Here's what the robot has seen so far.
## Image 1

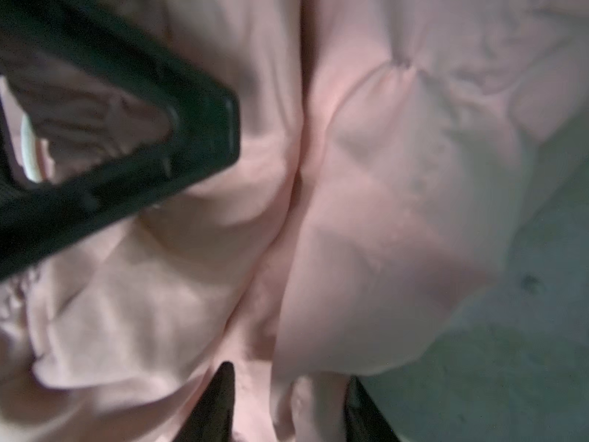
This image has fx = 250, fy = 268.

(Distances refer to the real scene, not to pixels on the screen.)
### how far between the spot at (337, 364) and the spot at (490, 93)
Just about 3.5 inches.

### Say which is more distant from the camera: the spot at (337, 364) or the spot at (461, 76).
That would be the spot at (337, 364).

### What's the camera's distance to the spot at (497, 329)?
The camera is 3.2 inches from the spot at (497, 329).

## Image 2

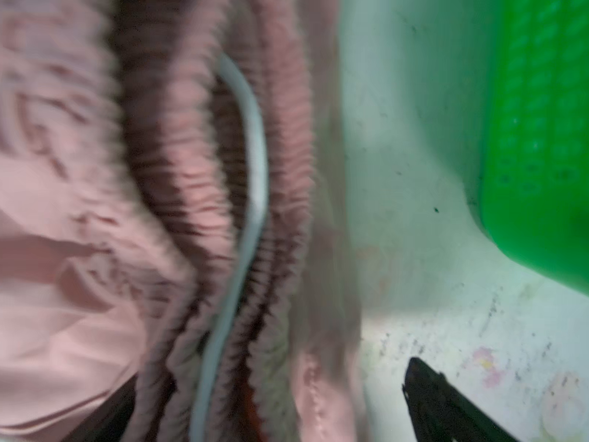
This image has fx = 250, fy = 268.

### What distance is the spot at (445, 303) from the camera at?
I'd estimate 5.4 inches.

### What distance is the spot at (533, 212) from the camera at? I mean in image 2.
4.1 inches or so.

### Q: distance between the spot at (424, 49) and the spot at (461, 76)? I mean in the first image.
The distance is about 0.4 inches.

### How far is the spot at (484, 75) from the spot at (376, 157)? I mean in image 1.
Roughly 1.2 inches.

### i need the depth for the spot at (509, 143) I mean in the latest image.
About 4.4 inches from the camera.

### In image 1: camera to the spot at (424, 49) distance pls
2.6 inches, roughly.

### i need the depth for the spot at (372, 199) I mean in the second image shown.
About 4.9 inches from the camera.

